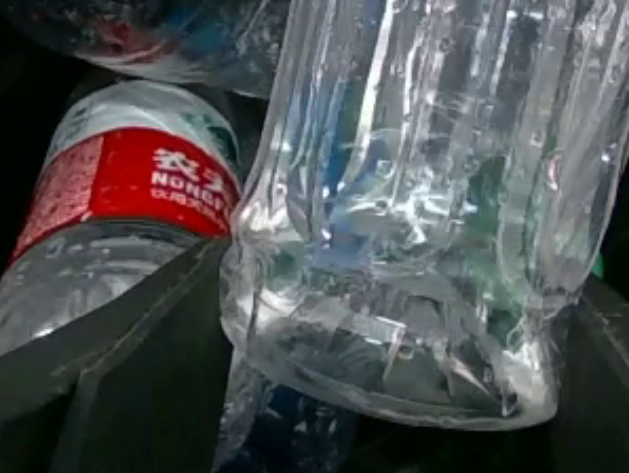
depth at the spot at pixel <606, 13> - 11 centimetres
the spot at pixel <501, 303> or the spot at pixel <30, 17> farther away - the spot at pixel <30, 17>
the spot at pixel <463, 265>–the spot at pixel <62, 144> distance - 17 centimetres
which nearer the spot at pixel <463, 265> vs the spot at pixel <62, 144> - the spot at pixel <463, 265>
the spot at pixel <530, 273> z distance from camera - 12 centimetres
